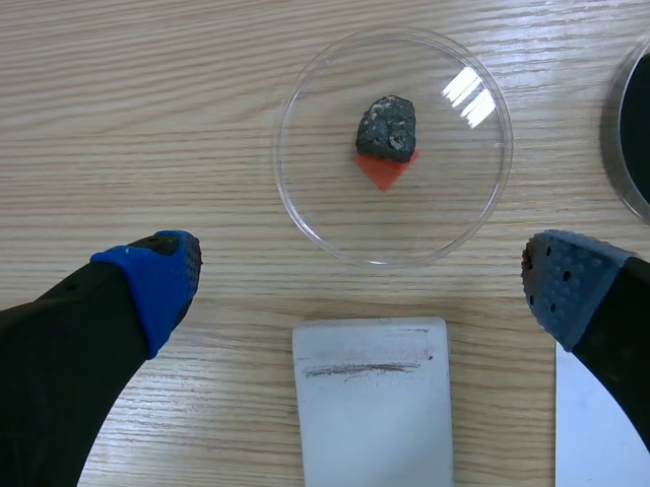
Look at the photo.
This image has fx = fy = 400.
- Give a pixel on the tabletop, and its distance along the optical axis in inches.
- (153, 101), 7.0 inches
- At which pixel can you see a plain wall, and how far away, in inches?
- I can't answer that: there isn't a plain wall in the photo.
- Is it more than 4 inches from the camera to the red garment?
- There isn't a red garment in this view.
